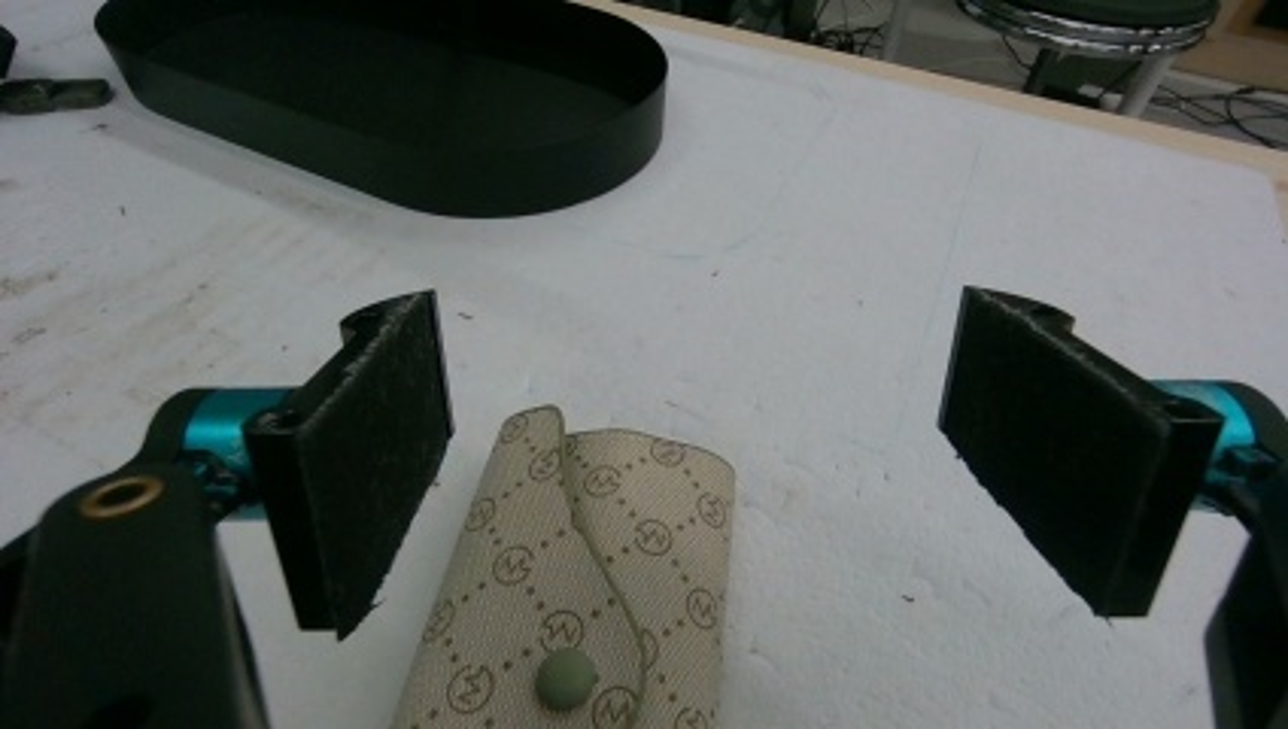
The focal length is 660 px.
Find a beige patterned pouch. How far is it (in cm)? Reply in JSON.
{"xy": [593, 605], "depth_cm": 12.8}
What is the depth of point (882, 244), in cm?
25.8
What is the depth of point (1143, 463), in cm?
7.1
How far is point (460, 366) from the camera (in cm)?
20.8
